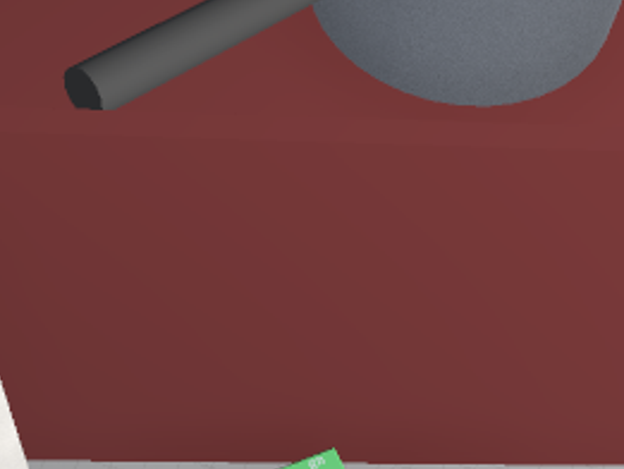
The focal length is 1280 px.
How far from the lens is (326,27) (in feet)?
2.17

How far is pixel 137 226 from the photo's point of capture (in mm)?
386

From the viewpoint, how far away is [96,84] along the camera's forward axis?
47.9 centimetres

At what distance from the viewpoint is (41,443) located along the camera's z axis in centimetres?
51.6

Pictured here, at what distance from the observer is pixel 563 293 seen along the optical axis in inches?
16.62
